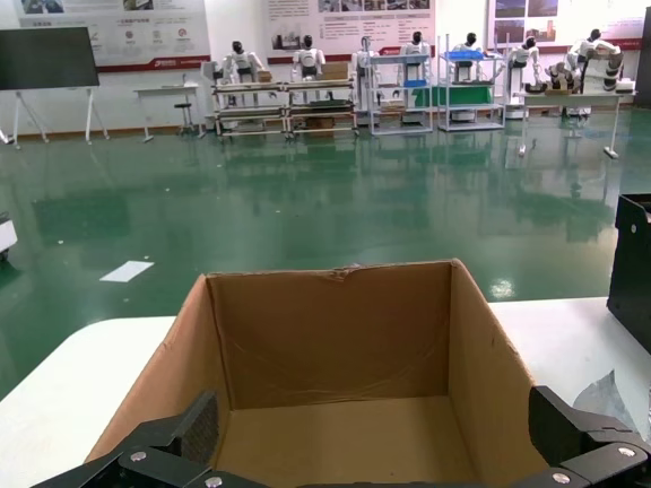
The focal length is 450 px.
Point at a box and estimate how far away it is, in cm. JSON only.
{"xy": [380, 374], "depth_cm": 45.8}
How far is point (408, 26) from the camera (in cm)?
658.9
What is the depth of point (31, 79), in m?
5.549
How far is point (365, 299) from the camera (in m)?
0.426
